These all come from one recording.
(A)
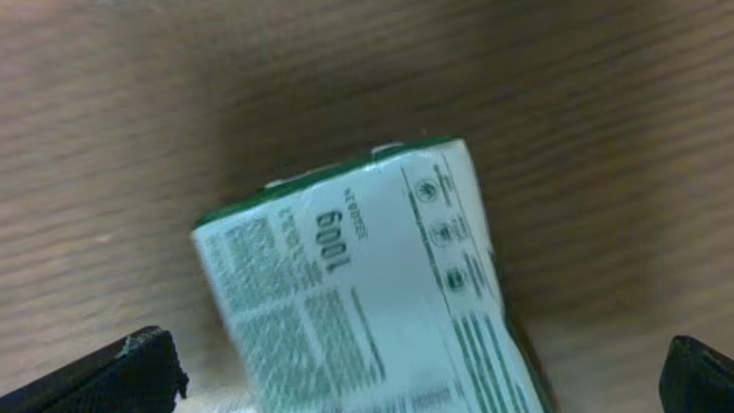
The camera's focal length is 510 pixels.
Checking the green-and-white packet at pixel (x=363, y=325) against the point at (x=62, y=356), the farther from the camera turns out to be the point at (x=62, y=356).
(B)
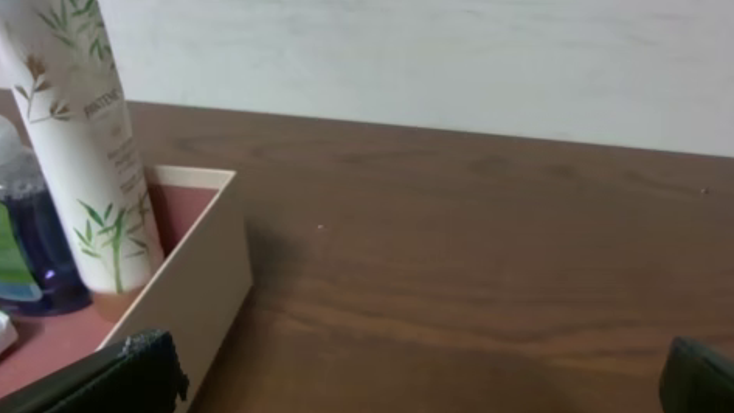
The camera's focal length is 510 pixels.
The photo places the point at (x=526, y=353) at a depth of 31.6 cm.
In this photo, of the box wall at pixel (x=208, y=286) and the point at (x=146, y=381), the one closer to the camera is the point at (x=146, y=381).
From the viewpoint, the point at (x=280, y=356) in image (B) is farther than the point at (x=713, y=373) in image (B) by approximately 24.5 cm.
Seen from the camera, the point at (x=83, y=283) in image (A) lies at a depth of 12.9 cm.
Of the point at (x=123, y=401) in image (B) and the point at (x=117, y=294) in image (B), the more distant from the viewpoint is the point at (x=117, y=294) in image (B).
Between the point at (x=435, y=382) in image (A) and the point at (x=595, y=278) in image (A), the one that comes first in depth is the point at (x=435, y=382) in image (A).
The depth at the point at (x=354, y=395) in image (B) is 29.5 cm.
